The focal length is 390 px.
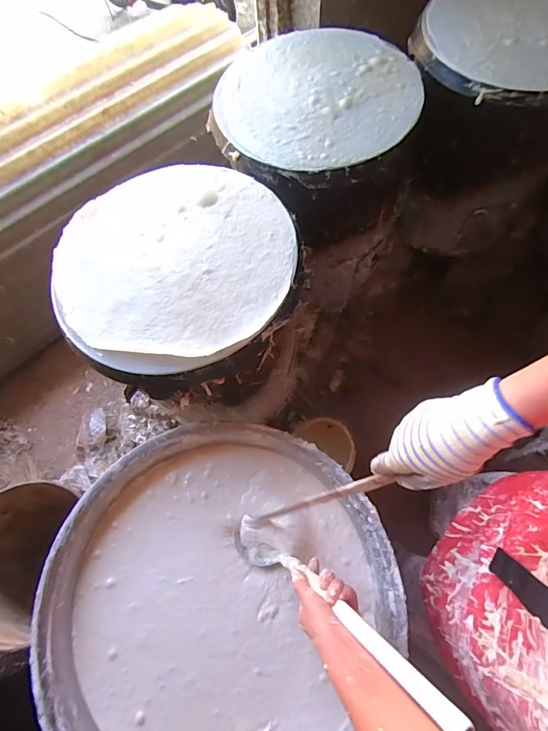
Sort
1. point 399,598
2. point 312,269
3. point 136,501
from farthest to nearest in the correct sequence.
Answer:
point 312,269, point 136,501, point 399,598

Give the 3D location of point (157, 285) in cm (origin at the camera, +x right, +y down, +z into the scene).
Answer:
(-17.5, -12.0, 58.3)

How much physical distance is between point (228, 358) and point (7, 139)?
45.52 inches

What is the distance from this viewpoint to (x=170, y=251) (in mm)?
597

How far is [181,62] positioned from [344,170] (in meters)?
0.948

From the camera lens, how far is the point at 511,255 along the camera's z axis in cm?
122.0

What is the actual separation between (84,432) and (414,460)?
1.246 m

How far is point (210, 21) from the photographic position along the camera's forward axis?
125.4cm

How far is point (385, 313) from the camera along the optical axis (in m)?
1.417

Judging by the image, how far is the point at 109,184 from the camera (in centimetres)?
128.2

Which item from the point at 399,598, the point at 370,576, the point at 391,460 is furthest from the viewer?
the point at 370,576

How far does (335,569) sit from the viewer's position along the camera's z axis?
1.977 feet

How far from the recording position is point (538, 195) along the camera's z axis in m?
1.030

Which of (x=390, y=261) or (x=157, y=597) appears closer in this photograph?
(x=157, y=597)

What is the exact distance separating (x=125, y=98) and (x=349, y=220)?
944mm

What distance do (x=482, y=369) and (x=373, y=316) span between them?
43.1 centimetres

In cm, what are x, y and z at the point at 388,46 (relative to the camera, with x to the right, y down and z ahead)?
(22.0, -61.1, 74.9)

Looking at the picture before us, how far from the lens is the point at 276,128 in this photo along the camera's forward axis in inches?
27.37

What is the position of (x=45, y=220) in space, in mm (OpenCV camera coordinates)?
(-734, -466, 1255)

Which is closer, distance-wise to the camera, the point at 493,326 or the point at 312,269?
the point at 312,269

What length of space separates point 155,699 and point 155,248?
26.33 inches

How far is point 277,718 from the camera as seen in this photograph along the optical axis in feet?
1.802

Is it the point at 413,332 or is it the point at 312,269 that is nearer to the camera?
the point at 312,269
